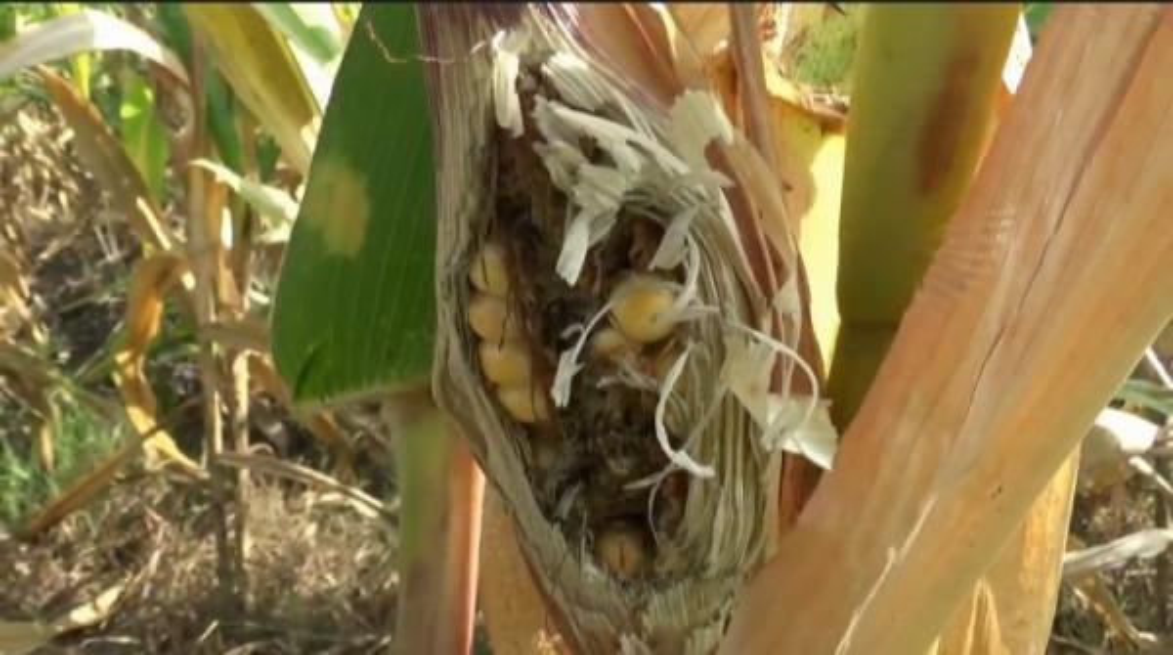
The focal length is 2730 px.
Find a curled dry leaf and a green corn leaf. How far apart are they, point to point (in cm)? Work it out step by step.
Curled dry leaf: at (135, 354), depth ≈ 242.0 cm
Green corn leaf: at (143, 133), depth ≈ 248.2 cm
Difference across the image ≈ 20.0 cm
Depth difference = 248.2 - 242.0 = 6.2 cm
Total distance = √(difference across the image² + depth difference²) = √(20.0² + 6.2²) = 20.9 cm
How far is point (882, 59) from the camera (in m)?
1.568
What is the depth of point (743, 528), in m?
1.722
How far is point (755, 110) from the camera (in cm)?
166.5
